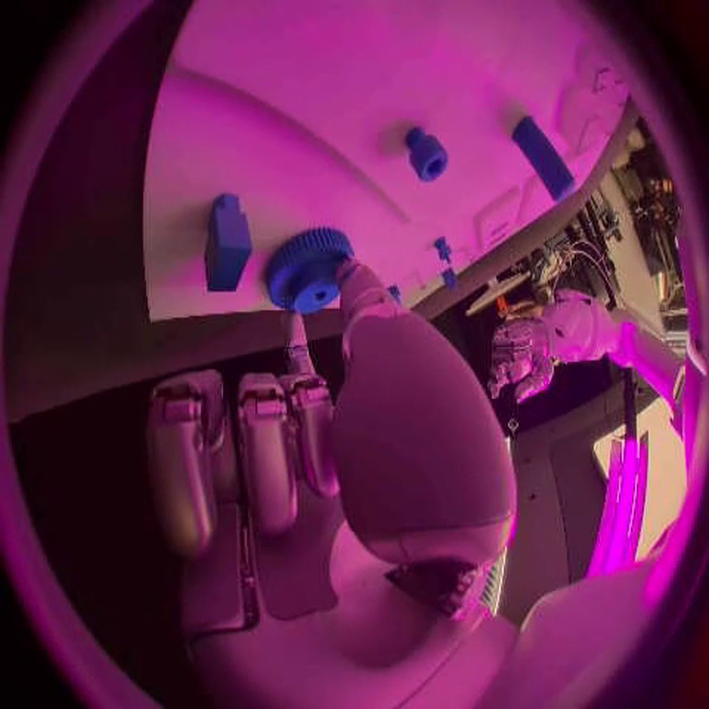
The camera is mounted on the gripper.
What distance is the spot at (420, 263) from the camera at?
Looks like 8.1 inches.
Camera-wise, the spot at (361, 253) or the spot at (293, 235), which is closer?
Should be the spot at (293, 235).
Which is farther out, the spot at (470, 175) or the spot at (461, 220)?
The spot at (461, 220).
